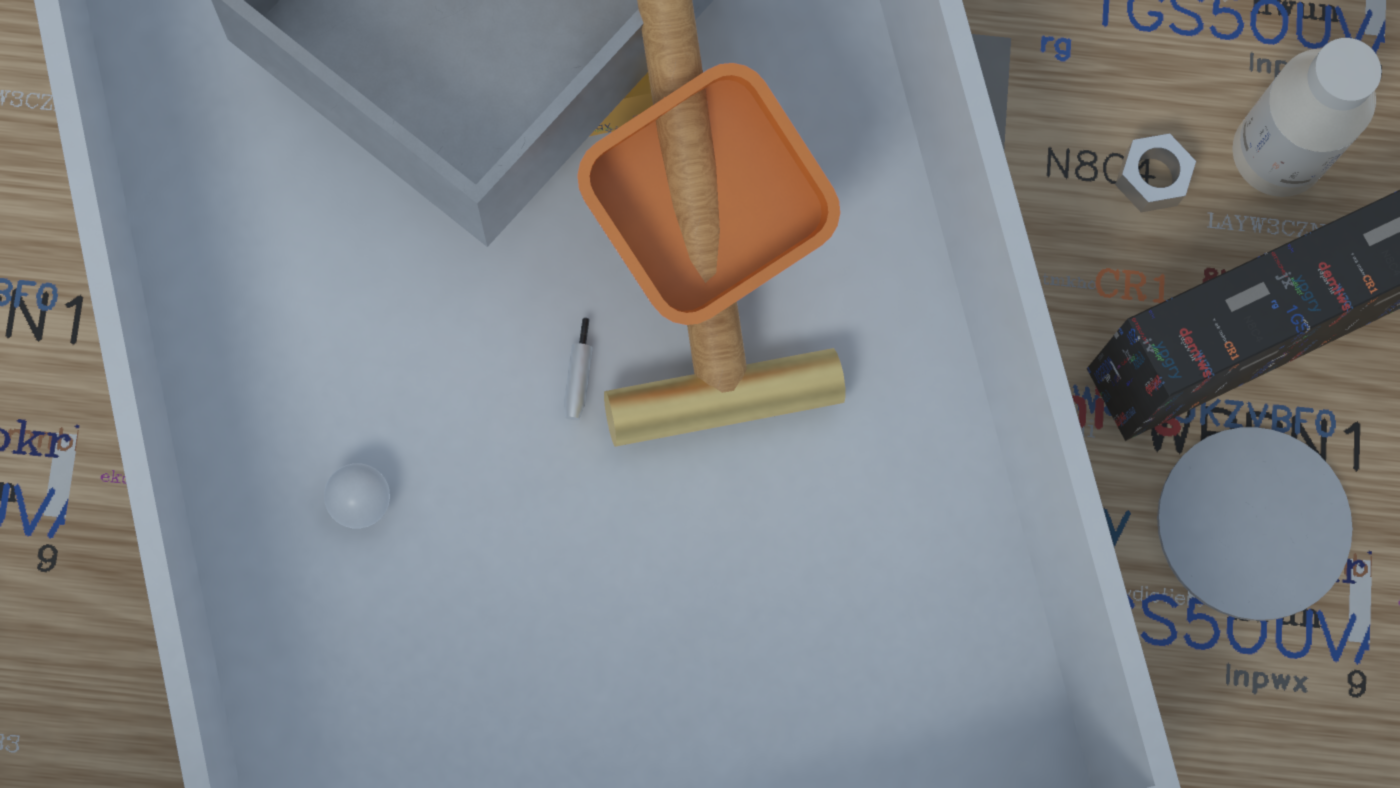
The camera is separated from pixel (1121, 636) by 1.077 meters.
Straight-line distance, the coaster located at (1254, 524) to the nut located at (1167, 156): 0.185 meters.
The depth at the coaster located at (1254, 524) is 1.211 meters.
